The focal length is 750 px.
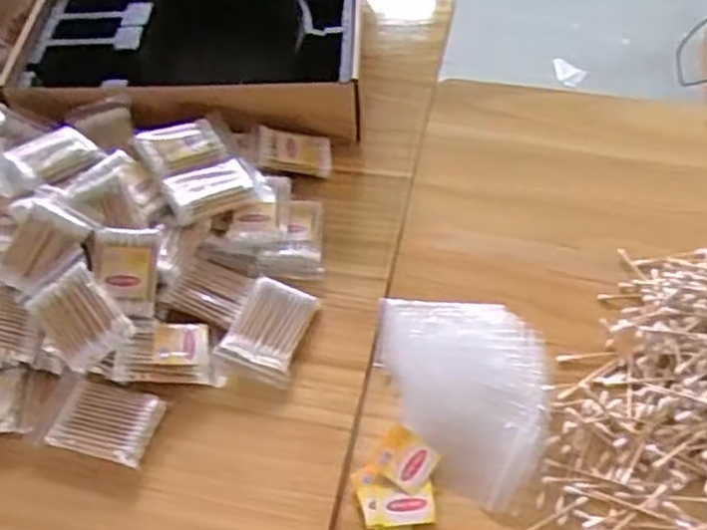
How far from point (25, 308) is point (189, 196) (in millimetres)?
166

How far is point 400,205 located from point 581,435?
0.286 metres

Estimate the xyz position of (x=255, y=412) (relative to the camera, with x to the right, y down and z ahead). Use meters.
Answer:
(-0.079, 0.119, 0.605)

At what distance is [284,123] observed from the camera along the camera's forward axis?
2.558 ft

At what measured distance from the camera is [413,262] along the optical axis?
704 mm

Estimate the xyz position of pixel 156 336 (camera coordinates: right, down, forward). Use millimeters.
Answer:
(-161, 58, 612)

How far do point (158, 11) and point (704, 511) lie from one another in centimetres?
74.5

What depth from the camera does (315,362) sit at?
2.056 feet

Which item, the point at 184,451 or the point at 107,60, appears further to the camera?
the point at 107,60

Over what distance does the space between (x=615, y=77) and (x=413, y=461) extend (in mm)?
1480

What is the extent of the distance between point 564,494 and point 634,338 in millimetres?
150

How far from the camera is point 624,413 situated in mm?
582

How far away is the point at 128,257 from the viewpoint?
0.636m

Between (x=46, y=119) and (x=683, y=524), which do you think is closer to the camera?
(x=683, y=524)

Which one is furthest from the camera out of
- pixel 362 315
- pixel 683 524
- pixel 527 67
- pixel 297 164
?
pixel 527 67

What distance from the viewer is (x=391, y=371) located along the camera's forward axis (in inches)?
24.30

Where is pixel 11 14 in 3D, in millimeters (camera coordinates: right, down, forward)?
(-440, -323, 966)

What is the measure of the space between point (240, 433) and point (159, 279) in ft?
0.491

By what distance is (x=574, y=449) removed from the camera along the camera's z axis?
0.571 metres

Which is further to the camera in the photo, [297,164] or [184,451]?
[297,164]

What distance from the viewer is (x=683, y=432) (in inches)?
22.23

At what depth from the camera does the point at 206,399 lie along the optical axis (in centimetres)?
60.8

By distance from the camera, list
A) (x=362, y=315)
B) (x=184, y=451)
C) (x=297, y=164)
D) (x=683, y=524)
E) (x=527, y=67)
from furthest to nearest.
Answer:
(x=527, y=67), (x=297, y=164), (x=362, y=315), (x=184, y=451), (x=683, y=524)
